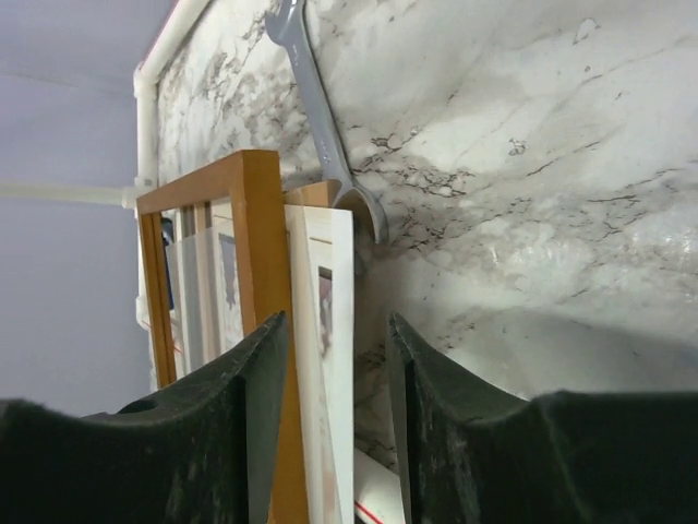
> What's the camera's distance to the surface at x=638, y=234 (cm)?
12.3cm
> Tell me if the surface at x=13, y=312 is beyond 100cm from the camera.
No
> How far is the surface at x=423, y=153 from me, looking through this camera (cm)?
19.4cm
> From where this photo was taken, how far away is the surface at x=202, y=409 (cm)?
6.8cm
